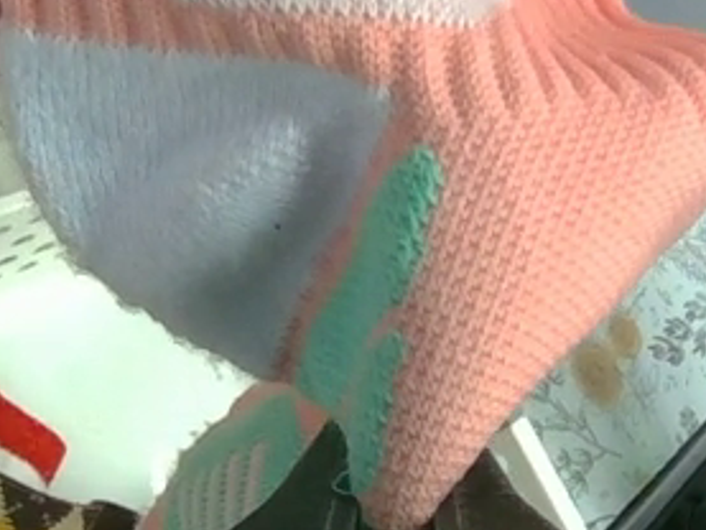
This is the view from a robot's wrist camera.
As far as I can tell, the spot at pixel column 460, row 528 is 3.7 inches from the camera.
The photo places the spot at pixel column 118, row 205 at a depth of 4.4 inches.
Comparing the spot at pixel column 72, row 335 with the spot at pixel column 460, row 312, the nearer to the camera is the spot at pixel column 460, row 312.
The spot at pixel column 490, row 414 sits 4.1 inches from the camera.
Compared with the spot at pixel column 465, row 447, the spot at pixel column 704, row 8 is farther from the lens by 27.0 inches.
